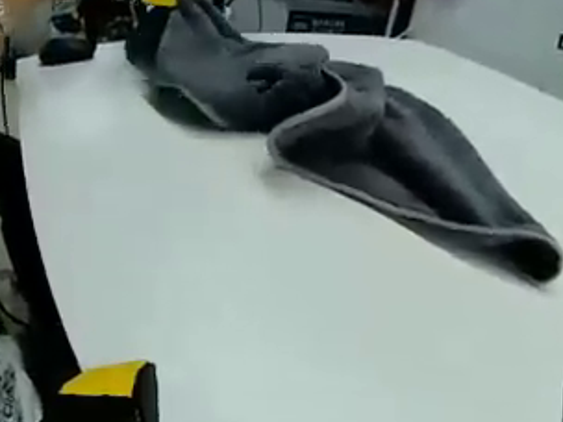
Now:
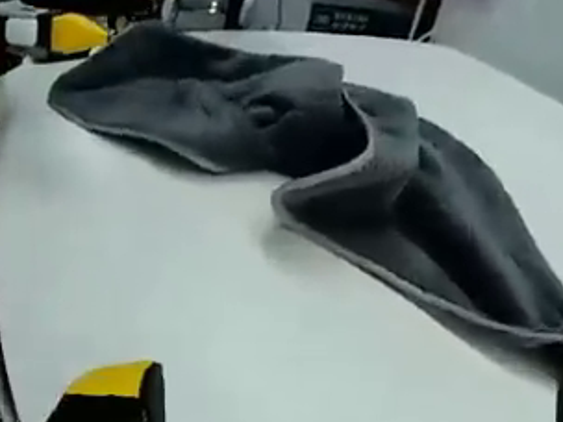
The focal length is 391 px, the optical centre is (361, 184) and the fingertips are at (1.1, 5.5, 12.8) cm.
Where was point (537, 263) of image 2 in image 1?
[496, 189]
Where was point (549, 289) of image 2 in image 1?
[506, 207]
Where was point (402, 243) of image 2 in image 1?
[377, 175]
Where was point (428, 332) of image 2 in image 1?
[401, 239]
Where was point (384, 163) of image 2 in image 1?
[354, 108]
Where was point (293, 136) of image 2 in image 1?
[283, 98]
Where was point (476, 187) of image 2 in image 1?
[437, 133]
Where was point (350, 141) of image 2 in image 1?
[330, 99]
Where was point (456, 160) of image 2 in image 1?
[419, 113]
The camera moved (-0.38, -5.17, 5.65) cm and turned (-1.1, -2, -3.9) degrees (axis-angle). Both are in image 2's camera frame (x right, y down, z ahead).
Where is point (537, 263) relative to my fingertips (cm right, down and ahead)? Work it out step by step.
Same point in image 1: (496, 189)
Lens distortion: too large to triangulate
Depth by eye: about 25.0 cm
Right of the camera: about 12.3 cm
Down from the camera: about 5.6 cm
Offset = (right, down, depth) - fingertips = (12.3, 5.6, 25.0) - (1.1, 5.5, 12.8) = (11.2, 0.1, 12.2) cm
Between the fingers? no
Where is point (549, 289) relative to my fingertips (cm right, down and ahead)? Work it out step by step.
Same point in image 1: (506, 207)
Lens distortion: too large to triangulate
Depth by eye: about 23.6 cm
Right of the camera: about 12.7 cm
Down from the camera: about 7.1 cm
Offset = (right, down, depth) - fingertips = (12.7, 7.1, 23.6) - (1.1, 5.5, 12.8) = (11.6, 1.6, 10.8) cm
Between the fingers? no
